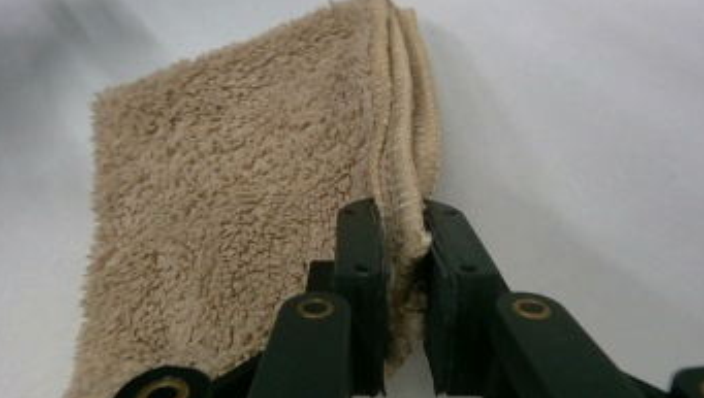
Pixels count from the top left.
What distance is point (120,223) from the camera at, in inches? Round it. 6 in.
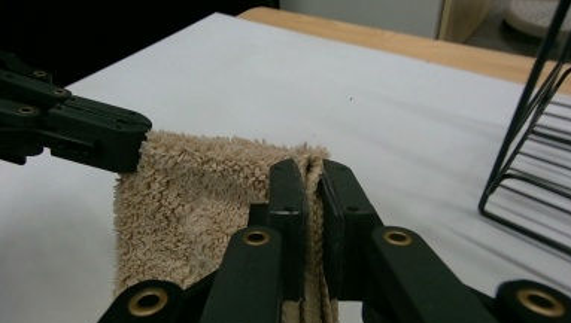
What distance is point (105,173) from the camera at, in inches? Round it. 12 in.
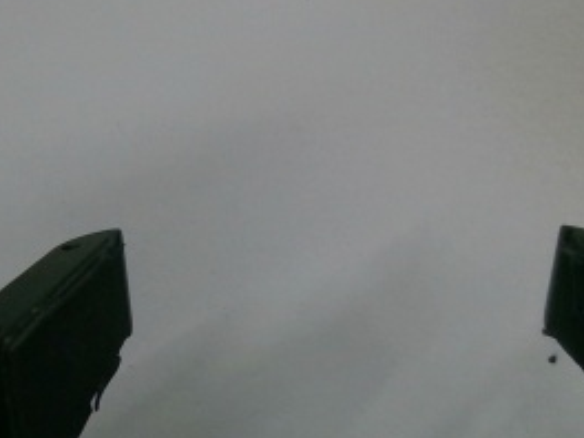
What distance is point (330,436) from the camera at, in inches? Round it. 5 in.
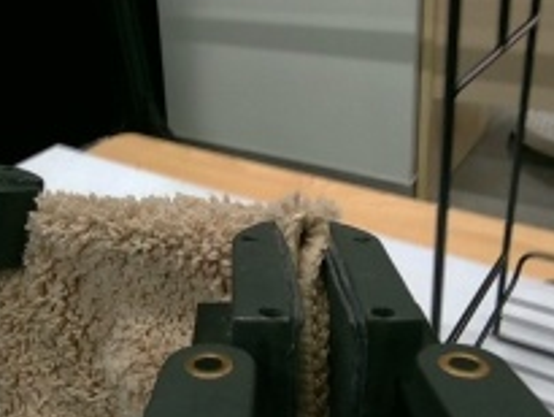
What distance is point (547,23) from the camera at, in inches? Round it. 52 in.
